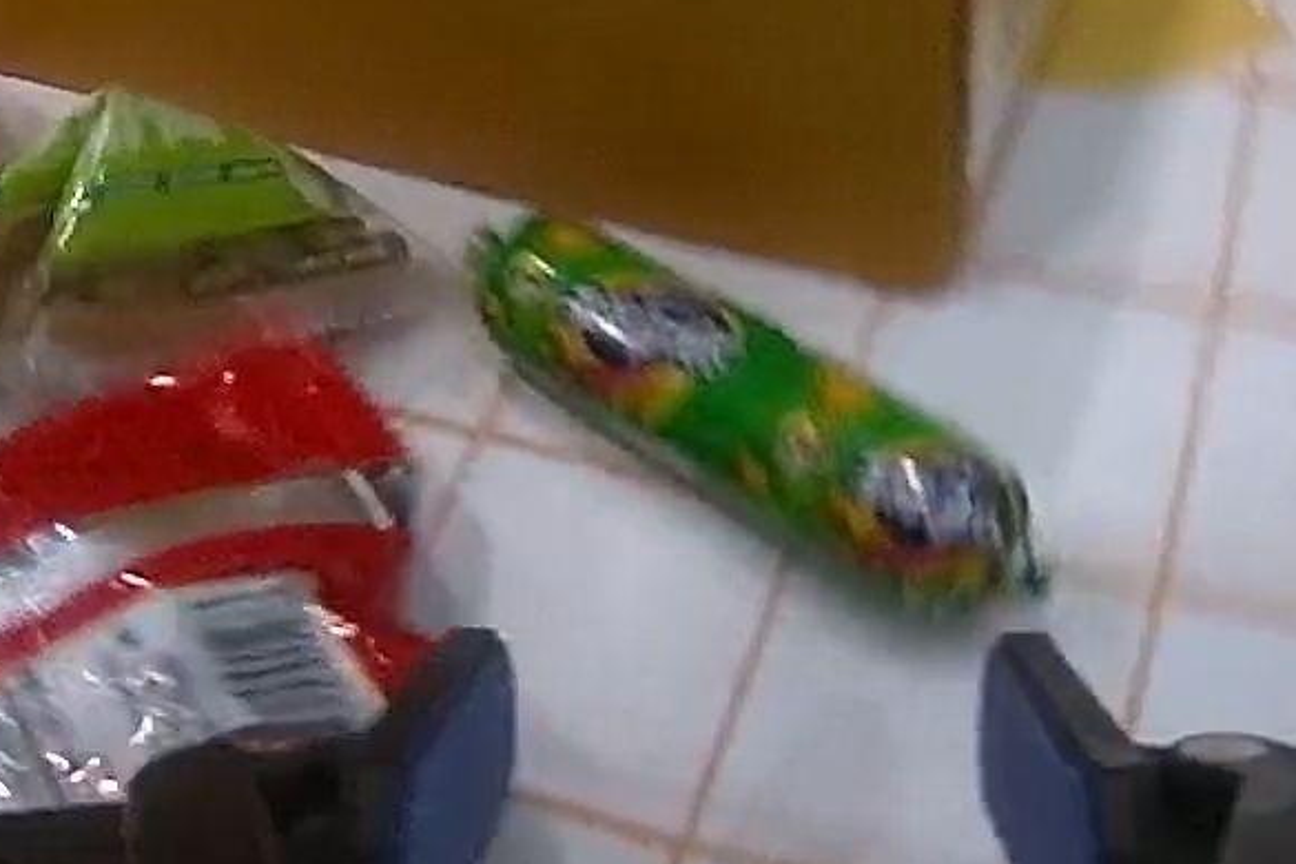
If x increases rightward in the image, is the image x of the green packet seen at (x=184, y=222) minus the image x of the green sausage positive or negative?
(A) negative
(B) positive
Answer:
(A)
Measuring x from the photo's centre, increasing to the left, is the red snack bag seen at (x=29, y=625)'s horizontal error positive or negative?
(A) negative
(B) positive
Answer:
(B)
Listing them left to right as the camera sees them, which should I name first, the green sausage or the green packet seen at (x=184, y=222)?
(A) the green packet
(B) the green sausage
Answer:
(A)
